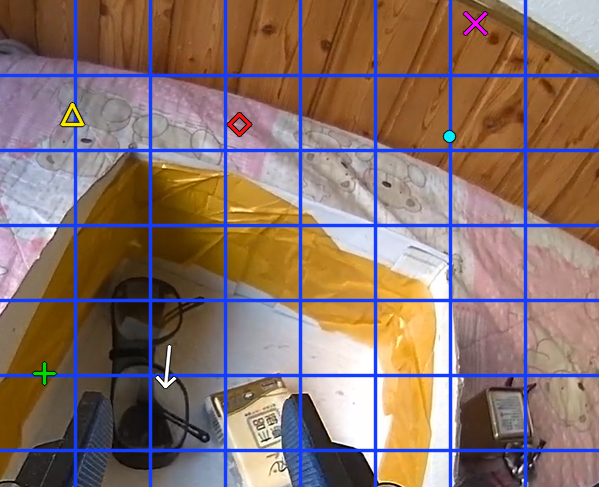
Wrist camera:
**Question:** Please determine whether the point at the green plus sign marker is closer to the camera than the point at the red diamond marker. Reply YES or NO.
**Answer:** YES

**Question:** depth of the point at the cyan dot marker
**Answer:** Somewhere near 56.1 centimeters.

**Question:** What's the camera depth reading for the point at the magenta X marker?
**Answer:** The point at the magenta X marker sits about 44.9 centimeters away.

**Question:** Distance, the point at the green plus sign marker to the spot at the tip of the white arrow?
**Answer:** Estimated: 8.4 centimeters.

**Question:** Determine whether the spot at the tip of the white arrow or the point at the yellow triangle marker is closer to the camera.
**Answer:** The spot at the tip of the white arrow is nearer the lens.

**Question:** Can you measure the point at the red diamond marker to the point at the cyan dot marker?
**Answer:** I'd say 26.1 centimeters.

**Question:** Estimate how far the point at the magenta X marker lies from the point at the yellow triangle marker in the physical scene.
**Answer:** I get 44.5 centimeters.

